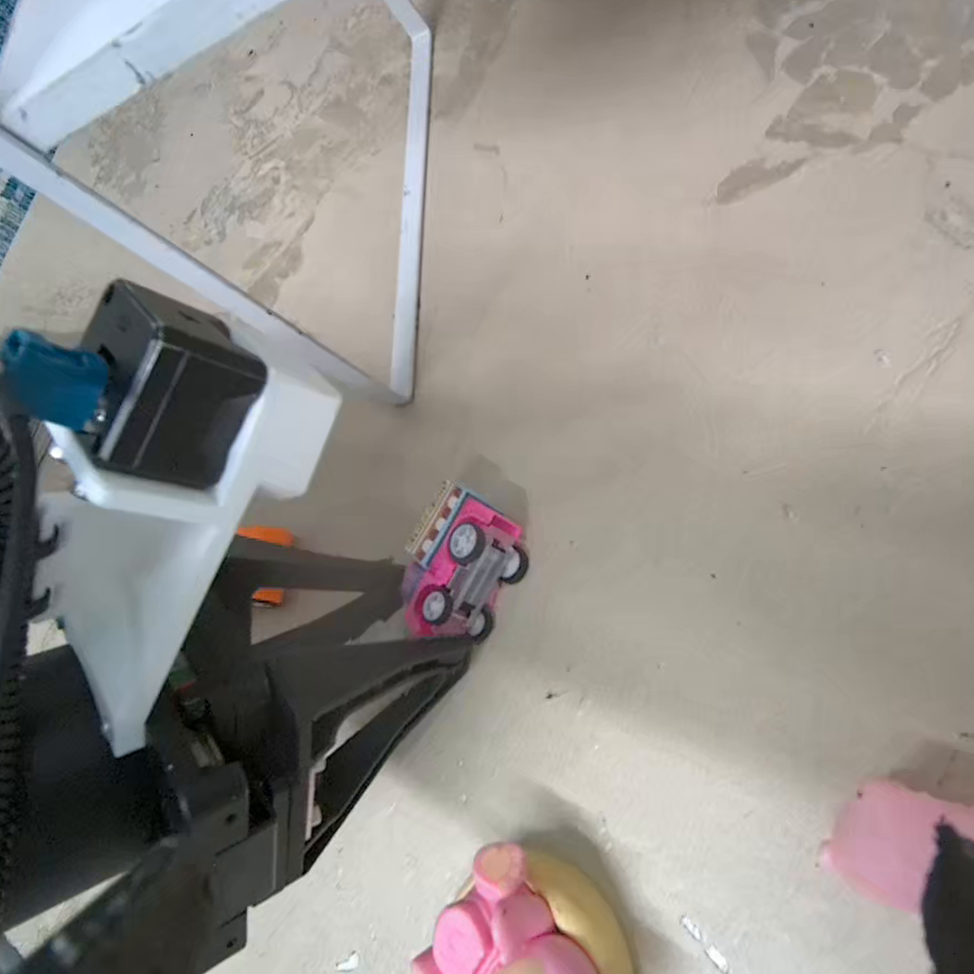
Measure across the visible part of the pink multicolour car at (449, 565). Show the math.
Physical span ≈ 3.6 cm
Edge pixels: (412, 543), (497, 595)
Apparent span = √((497 − 412)² + (595 − 543)²) = 100 px
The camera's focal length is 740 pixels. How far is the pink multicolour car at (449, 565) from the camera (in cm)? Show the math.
Depth = focal length × physical span ÷ apparent span = 740 × 3.6 ÷ 100 = 26.6 cm
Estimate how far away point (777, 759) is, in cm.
20.9
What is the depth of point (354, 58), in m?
0.415
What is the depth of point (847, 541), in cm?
21.7
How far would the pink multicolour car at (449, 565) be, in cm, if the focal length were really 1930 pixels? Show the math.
Depth = focal length × physical span ÷ apparent span = 1930 × 3.6 ÷ 100 = 69.5 cm
